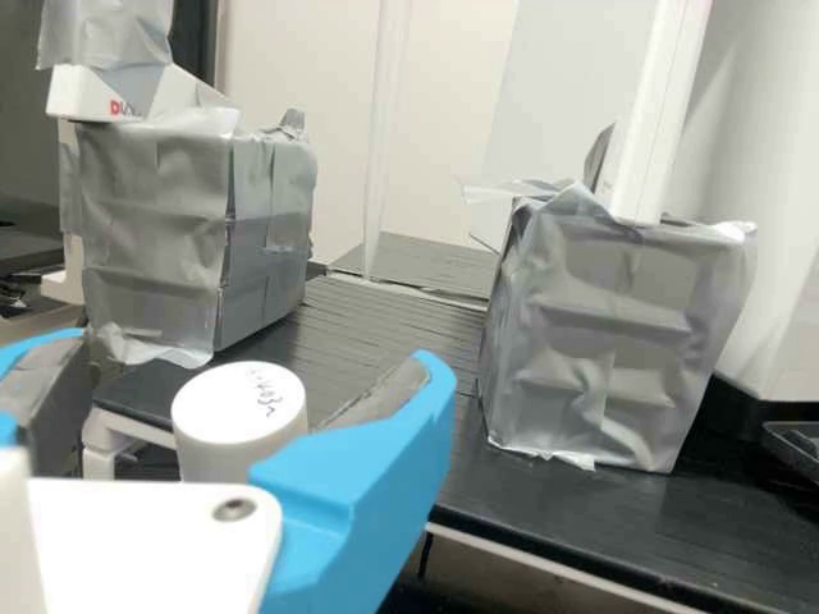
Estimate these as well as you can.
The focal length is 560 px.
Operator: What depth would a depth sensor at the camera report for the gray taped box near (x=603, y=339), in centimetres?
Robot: From the lens, the gray taped box near (x=603, y=339) is about 24.5 cm away.
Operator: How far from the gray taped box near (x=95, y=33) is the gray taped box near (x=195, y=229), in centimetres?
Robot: Measured point to point, the gray taped box near (x=195, y=229) and the gray taped box near (x=95, y=33) are 10.0 cm apart.
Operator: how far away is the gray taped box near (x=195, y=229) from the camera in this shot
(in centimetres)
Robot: In camera coordinates, the gray taped box near (x=195, y=229) has a depth of 28.4 cm.
